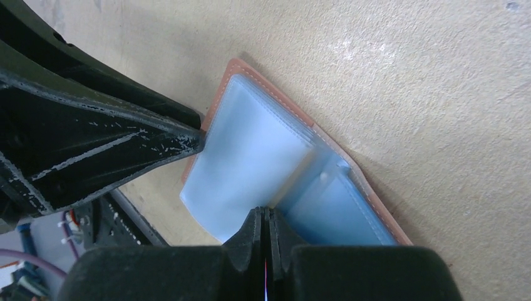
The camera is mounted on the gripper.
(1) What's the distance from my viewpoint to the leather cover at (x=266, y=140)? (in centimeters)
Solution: 13.6 centimetres
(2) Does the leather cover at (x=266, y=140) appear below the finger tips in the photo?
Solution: no
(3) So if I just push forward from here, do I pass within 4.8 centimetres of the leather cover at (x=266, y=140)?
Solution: yes
